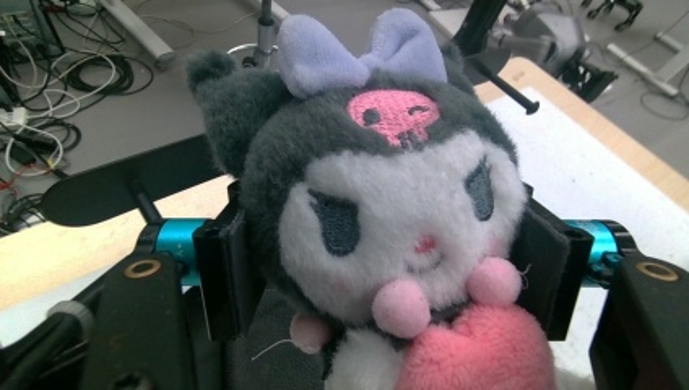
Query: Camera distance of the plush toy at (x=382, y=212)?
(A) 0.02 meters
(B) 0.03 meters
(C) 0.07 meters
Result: (C)
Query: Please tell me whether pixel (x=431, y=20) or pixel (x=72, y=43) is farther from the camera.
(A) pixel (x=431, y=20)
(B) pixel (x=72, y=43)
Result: (A)
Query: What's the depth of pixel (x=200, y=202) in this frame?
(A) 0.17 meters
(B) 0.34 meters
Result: (B)
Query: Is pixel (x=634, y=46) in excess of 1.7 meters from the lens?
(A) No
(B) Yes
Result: (B)
